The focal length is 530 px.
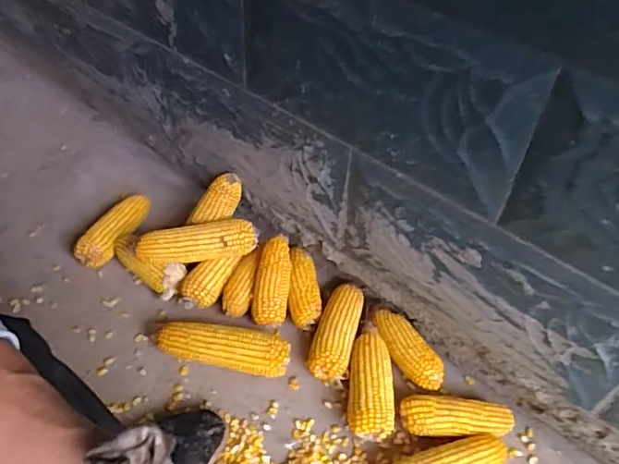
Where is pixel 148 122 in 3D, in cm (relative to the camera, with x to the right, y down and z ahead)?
(-30.5, -20.7, 100.7)

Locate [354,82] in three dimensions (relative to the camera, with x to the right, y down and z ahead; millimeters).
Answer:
(52, -174, 619)

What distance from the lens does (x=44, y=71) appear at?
124.8 cm

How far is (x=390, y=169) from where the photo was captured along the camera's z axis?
65.7 centimetres

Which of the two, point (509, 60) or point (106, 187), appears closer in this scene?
point (509, 60)

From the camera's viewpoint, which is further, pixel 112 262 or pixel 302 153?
pixel 112 262

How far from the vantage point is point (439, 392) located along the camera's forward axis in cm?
78.5

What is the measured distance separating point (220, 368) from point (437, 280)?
13.72 inches

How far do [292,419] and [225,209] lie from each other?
0.347 meters

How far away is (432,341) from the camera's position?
0.814 metres

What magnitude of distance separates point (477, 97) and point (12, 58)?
1219 millimetres

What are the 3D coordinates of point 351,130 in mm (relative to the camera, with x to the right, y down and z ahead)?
(53, -127, 666)

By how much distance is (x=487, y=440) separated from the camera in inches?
27.54

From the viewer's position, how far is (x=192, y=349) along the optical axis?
781 millimetres

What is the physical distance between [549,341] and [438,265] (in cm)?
15.6

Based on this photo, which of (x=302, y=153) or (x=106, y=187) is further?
(x=106, y=187)

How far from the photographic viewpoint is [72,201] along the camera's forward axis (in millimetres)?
1027

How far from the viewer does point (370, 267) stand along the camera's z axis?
0.794 metres

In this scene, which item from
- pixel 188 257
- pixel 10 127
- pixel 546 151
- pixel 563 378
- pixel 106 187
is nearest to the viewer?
pixel 546 151

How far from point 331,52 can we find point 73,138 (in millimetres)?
766

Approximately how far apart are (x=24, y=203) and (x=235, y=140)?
493mm

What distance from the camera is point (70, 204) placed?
1.022 m

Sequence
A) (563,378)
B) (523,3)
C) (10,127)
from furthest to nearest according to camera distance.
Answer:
(10,127) → (563,378) → (523,3)
